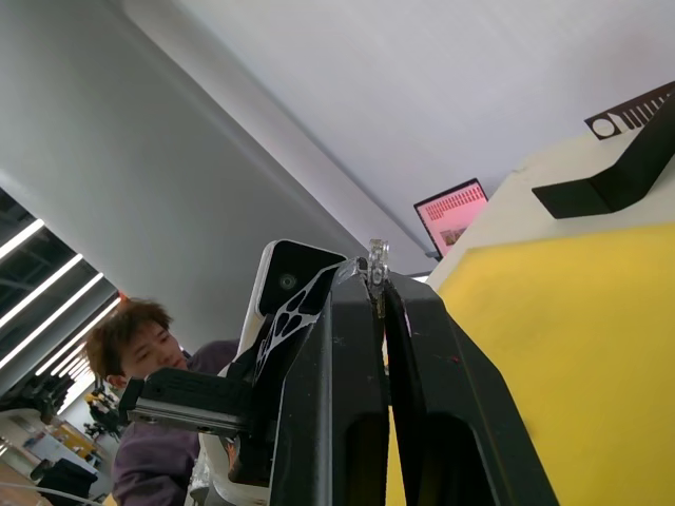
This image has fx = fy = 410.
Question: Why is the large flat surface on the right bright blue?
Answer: It's yellow, not blue.

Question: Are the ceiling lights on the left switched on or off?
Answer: The ceiling lights are switched on.

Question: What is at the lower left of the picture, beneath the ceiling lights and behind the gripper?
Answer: It is a person with short brown hair wearing a dark purplish top.

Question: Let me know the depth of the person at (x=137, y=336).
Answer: Somewhere near 95.8 cm.

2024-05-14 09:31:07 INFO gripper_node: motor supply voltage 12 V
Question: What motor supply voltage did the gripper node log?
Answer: The gripper node logged a motor supply voltage of 12 V.

